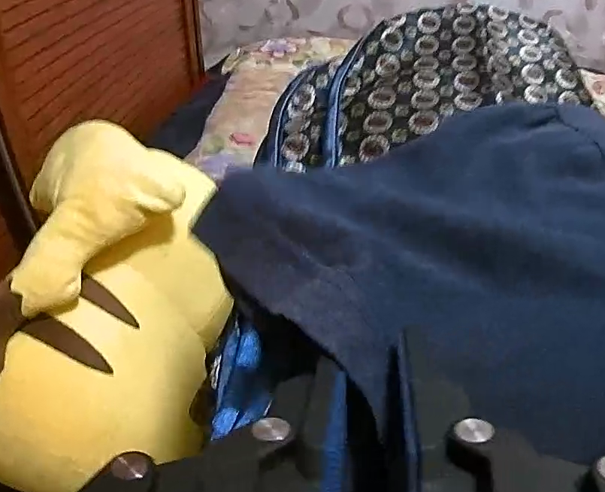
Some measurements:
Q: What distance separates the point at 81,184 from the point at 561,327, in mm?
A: 360 mm.
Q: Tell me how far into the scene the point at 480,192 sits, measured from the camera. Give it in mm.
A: 175 mm.
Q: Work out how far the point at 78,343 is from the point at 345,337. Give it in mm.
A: 260 mm.
